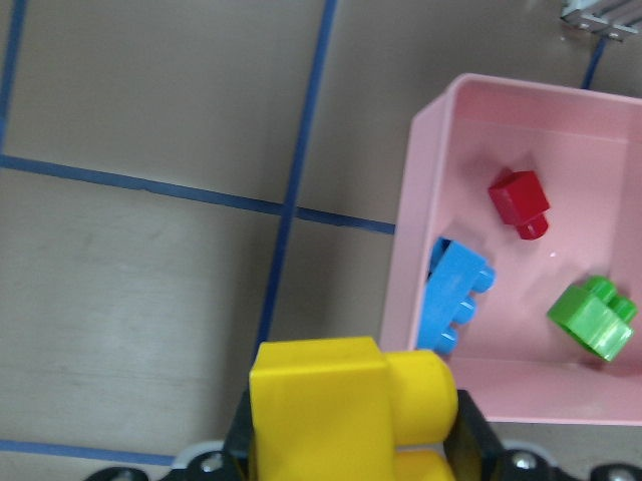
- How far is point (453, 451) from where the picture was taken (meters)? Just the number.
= 0.15
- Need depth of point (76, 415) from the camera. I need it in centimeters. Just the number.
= 40
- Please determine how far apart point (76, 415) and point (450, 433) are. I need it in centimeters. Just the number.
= 37
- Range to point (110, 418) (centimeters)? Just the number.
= 41
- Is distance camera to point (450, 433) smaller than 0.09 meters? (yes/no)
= No
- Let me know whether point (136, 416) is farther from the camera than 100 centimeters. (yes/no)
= No
